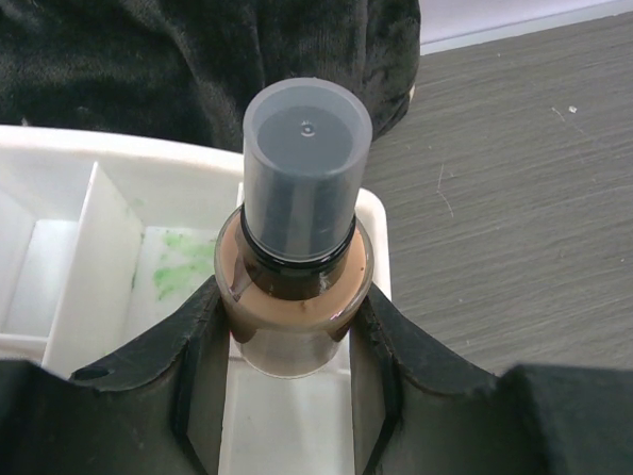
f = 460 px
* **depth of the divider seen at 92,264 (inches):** 6.0
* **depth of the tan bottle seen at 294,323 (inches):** 3.9
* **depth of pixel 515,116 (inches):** 18.9
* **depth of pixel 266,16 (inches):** 8.8
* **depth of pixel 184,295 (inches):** 7.7
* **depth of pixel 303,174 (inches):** 2.8
